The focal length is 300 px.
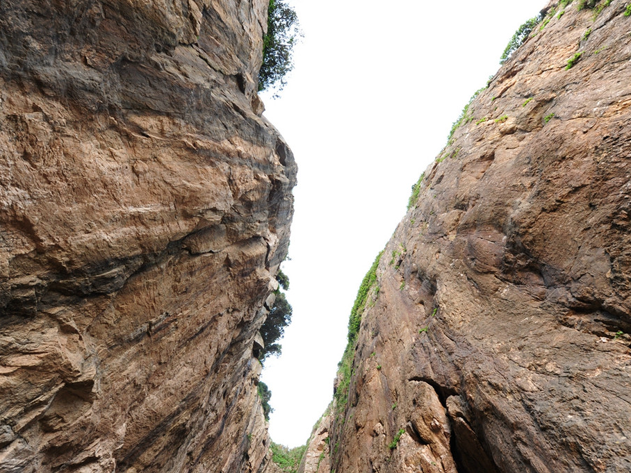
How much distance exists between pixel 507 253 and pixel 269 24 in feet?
54.8

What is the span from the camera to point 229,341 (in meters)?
10.8

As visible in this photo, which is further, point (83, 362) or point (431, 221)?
point (431, 221)

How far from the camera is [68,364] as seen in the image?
18.7 feet

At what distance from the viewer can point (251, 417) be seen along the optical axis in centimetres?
1749

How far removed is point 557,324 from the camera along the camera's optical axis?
6.01 meters

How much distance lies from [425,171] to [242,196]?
38.8 feet

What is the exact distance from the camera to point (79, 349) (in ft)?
19.9

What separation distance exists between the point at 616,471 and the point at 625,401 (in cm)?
101

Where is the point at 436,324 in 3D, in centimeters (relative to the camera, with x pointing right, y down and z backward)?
(372, 272, -909)

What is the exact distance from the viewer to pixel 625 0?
7622 mm

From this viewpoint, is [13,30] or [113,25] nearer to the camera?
[13,30]

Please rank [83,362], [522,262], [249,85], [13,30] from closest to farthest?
[13,30] < [83,362] < [522,262] < [249,85]

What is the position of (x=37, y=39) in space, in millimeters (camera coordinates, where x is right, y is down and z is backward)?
(-4894, -3468, -5267)

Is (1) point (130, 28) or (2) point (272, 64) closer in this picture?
(1) point (130, 28)

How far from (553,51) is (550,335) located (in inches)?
373

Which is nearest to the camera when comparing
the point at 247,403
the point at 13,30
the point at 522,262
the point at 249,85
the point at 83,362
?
the point at 13,30

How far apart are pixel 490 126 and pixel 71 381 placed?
14.1m

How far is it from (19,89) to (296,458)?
113 feet

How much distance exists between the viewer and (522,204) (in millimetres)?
7498

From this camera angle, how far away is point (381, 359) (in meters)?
11.9

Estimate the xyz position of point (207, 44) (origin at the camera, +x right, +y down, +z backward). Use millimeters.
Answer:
(-3298, -5885, -9092)

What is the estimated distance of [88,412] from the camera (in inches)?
248
